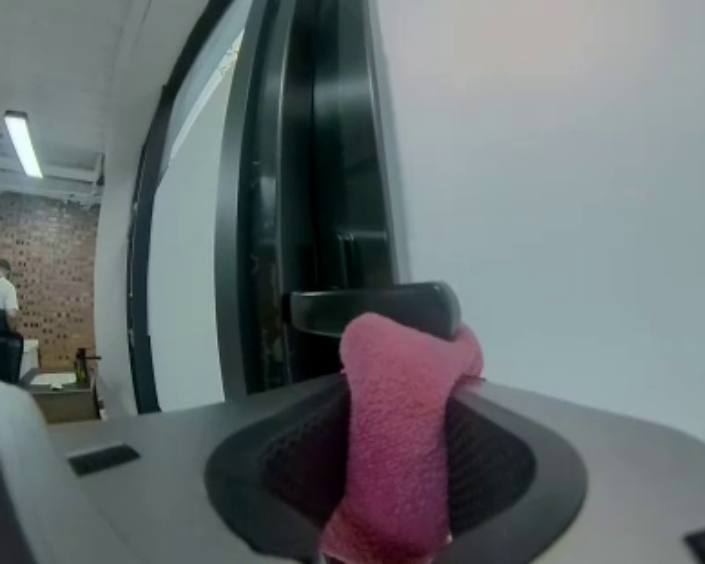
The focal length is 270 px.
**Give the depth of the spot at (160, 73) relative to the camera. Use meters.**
1.383

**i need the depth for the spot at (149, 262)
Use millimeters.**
1544

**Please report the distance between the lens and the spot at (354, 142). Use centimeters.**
21.7

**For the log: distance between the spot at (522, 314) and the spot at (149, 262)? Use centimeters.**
194.5

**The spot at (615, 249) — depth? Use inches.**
4.9

